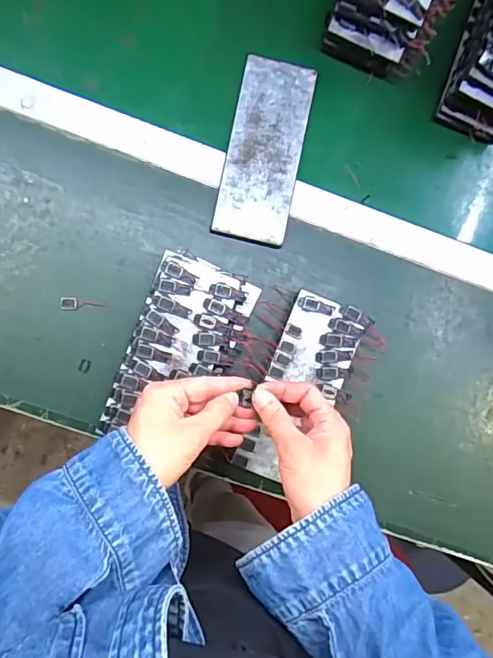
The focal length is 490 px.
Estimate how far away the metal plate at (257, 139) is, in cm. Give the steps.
Edges: (283, 61), (245, 240)
True size ≈ 20.2 cm
Size in the image = √((283 - 245)² + (240 - 61)²) = 183 px
Depth = focal length × true size / size in the image = 490 × 20.2 / 183 = 54.1 cm
